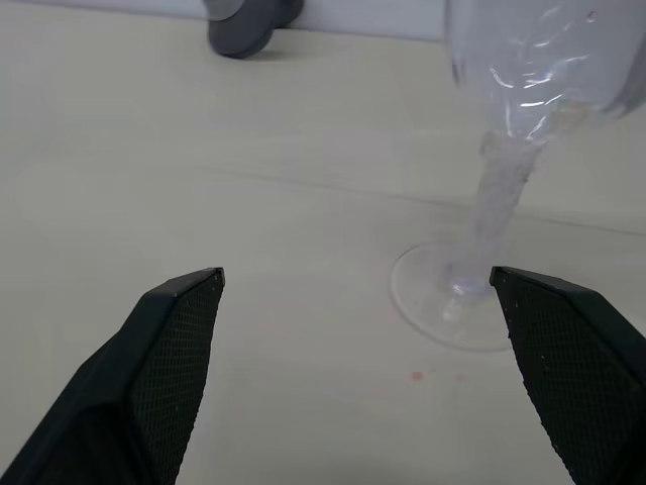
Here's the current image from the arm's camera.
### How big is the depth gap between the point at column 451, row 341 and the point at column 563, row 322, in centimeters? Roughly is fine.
12 cm

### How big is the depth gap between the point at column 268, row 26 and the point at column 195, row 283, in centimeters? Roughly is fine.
37 cm

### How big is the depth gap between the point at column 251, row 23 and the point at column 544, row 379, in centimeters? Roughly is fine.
37 cm

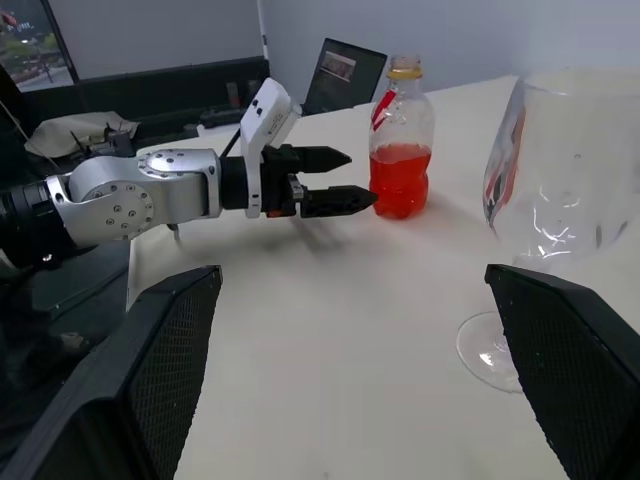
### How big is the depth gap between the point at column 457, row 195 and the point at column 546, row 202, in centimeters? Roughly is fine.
28 cm

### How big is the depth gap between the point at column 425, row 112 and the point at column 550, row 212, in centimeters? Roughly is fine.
19 cm

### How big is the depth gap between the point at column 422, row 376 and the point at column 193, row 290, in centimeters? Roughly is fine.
18 cm

